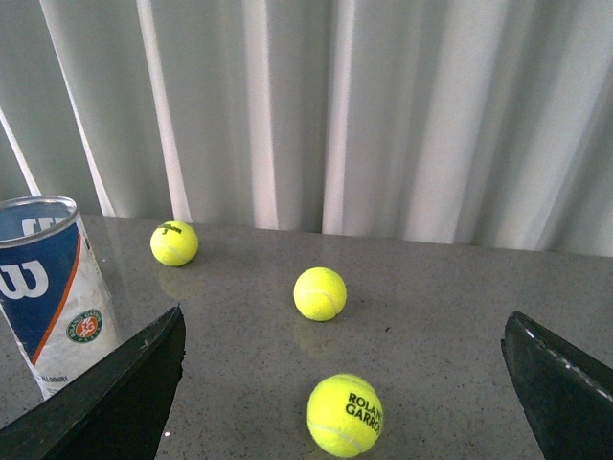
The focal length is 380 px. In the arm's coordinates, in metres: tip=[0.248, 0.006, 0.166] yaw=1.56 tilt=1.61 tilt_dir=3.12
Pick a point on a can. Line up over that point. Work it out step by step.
Can: at (56, 307)
Going straight down, the gripper lands: below the picture
Gap right in the picture ≈ -0.186 m
Gap up in the picture ≈ 0.135 m
Picture right, in the arm's axes = (cos(yaw), sin(yaw)) = (cos(1.56), sin(1.56)) = (0.011, 1.000)
Picture up, in the arm's axes = (-sin(yaw), cos(yaw)) = (-1.000, 0.011)
Move = gap right * picture right + gap up * picture up = -0.186 * (0.011, 1.000) + 0.135 * (-1.000, 0.011) = (-0.137, -0.185) m
New position = tip + move = (0.248, 0.006) + (-0.137, -0.185) = (0.111, -0.179) m
Distance to move = sqrt((-0.137)^2 + (-0.185)^2) = 0.230 m
Lined up before moving (within 0.02 m)? 0.230 >= 0.02, so no
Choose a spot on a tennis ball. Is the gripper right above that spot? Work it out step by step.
Tennis ball: at (343, 409)
Going straight down, the gripper lands: below the picture
Gap right in the picture ≈ 0.019 m
Gap up in the picture ≈ 0.128 m
Picture right, in the arm's axes = (cos(yaw), sin(yaw)) = (cos(1.56), sin(1.56)) = (0.011, 1.000)
Picture up, in the arm's axes = (-sin(yaw), cos(yaw)) = (-1.000, 0.011)
Move = gap right * picture right + gap up * picture up = 0.019 * (0.011, 1.000) + 0.128 * (-1.000, 0.011) = (-0.128, 0.020) m
New position = tip + move = (0.248, 0.006) + (-0.128, 0.020) = (0.120, 0.026) m
Distance to move = sqrt((-0.128)^2 + 0.020^2) = 0.130 m
Lined up (within 0.02 m)? 0.130 >= 0.02, so no
